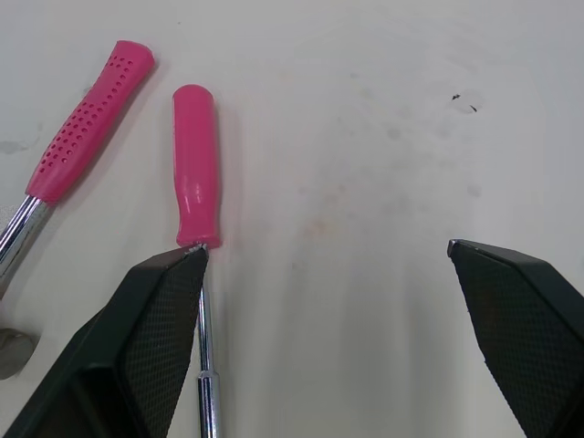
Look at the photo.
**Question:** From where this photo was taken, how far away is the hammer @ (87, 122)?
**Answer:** approximately 18.2 centimetres

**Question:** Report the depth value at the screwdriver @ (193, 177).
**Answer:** approximately 15.9 centimetres

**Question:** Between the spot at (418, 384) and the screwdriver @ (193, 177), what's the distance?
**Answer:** approximately 12.4 centimetres

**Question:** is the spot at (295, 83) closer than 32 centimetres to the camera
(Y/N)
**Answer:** Y

